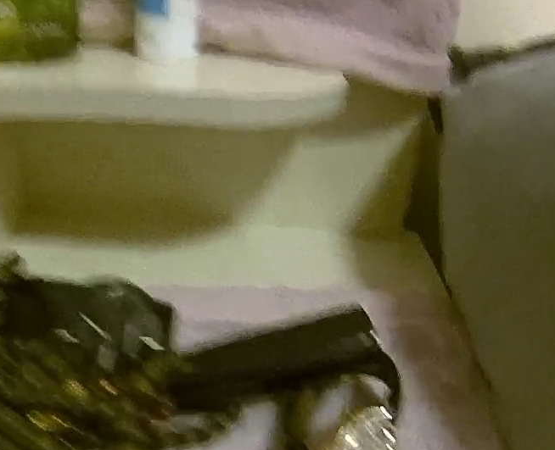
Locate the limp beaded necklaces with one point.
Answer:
(40,394)

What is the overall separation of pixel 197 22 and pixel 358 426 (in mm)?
189

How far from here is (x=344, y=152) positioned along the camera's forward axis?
0.35 meters

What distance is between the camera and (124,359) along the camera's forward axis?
205 mm

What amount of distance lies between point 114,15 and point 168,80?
0.215ft

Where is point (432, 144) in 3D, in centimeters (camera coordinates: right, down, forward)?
(8.7, -4.6, 34.7)

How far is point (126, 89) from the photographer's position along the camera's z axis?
23.6 cm

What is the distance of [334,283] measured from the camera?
1.037 ft

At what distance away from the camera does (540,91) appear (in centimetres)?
24.1

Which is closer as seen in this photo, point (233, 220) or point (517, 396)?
point (517, 396)

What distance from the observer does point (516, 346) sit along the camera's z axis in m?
0.22

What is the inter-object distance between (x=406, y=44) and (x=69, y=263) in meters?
0.20

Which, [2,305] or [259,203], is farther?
[259,203]

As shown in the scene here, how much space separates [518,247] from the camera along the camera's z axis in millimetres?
231

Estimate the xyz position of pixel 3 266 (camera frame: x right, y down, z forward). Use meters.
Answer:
(-0.101, 0.014, 0.221)

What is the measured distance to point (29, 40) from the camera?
25.2 cm

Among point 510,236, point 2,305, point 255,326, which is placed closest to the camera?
point 2,305

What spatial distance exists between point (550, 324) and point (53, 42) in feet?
0.74
